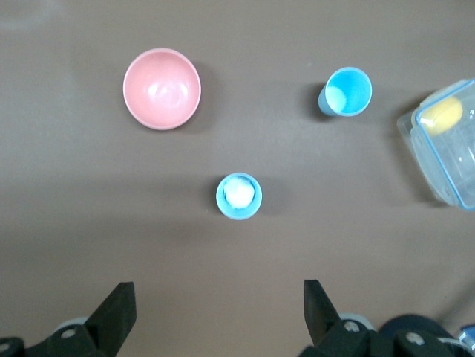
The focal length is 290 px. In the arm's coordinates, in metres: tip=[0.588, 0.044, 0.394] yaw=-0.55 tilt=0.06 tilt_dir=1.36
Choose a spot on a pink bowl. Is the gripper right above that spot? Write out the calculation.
Pink bowl: pixel (162, 85)
Spot straight below the gripper: (236, 201)
Error right in the image ~ -0.133 m
Error up in the image ~ 0.212 m
Image right, in the arm's axes = (cos(yaw), sin(yaw)) = (cos(-0.55), sin(-0.55)) = (0.853, -0.523)
Image up, in the arm's axes = (-sin(yaw), cos(yaw)) = (0.523, 0.853)
Move = error right * image right + error up * image up = -0.133 * (0.853, -0.523) + 0.212 * (0.523, 0.853) = (-0.003, 0.250) m
New position = tip + move = (0.588, 0.044) + (-0.003, 0.250) = (0.585, 0.294) m
Length of the move = sqrt((-0.003)**2 + 0.250**2) = 0.250 m
Lined up (within 0.02 m)? 0.250 >= 0.02, so no
